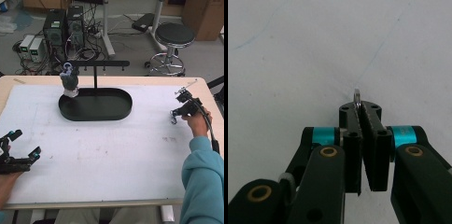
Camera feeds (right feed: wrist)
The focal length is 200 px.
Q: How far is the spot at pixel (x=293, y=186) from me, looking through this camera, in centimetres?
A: The depth is 6.4 cm.
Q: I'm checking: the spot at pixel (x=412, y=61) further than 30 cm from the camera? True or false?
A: False
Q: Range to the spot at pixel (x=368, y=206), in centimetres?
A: Close to 12.4 cm.
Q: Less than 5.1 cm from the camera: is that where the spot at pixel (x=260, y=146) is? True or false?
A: False
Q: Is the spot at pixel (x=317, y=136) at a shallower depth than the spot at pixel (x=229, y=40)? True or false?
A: True
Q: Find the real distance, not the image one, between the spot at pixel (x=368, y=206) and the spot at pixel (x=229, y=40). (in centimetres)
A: About 14.1 cm, straight-line.
